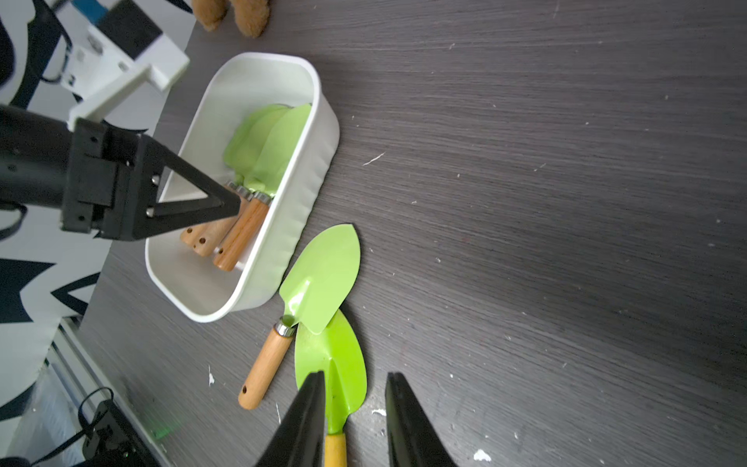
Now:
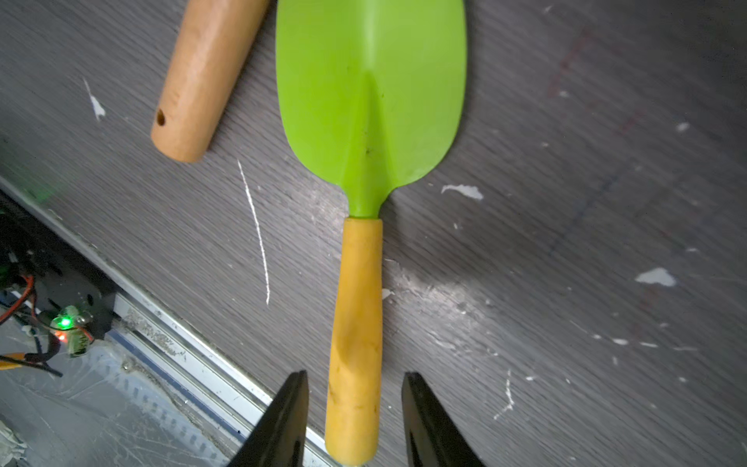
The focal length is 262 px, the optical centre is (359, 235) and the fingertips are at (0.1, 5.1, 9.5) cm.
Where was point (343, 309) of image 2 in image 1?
out of view
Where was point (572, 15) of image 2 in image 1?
[398, 337]
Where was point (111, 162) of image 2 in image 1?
[209, 409]
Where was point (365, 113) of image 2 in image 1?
[331, 378]
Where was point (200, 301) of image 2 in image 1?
out of view
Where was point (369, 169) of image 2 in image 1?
[335, 405]
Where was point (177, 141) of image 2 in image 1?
[250, 400]
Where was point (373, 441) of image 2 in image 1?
out of view
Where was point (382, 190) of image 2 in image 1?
[343, 417]
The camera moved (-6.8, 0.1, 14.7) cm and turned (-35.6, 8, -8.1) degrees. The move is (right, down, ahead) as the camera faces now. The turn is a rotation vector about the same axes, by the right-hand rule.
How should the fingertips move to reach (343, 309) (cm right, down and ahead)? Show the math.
Match in image 1: out of view, so can't triangulate
Depth by eye ≈ 10.8 cm
Right of the camera ≈ -0.7 cm
Down from the camera ≈ 2.9 cm
Offset = (right, down, depth) - fingertips = (-0.7, 2.9, 10.8) - (0.1, 5.1, 9.5) = (-0.8, -2.2, 1.3) cm
If I closed now, would that point be between the fingertips? no
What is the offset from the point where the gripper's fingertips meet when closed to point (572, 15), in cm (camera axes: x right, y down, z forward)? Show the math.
Match in image 1: (398, 337)
Lens distortion: small
Corrected for the turn = (398, 337) rotated by (35.6, -8, 8.1) degrees = (357, 170)
Parallax in x = 357 - 572 = -215 px
Pixels from centre = 357 - 359 = -2 px
Depth = (focal length * move right - pixels from centre * move ahead) / parallax = (262 * (-6.8) - (-2) * 14.7) / (-215) = (-1781.6 - (-29.4)) / (-215) = -1752.2 / (-215) = 8.1 cm
Right of the camera ≈ 6.6 cm
Down from the camera ≈ -6.4 cm
Offset = (right, down, depth) - fingertips = (6.6, -6.4, 8.1) - (0.1, 5.1, 9.5) = (6.5, -11.5, -1.4) cm
If I closed now, would that point be between the fingertips? no
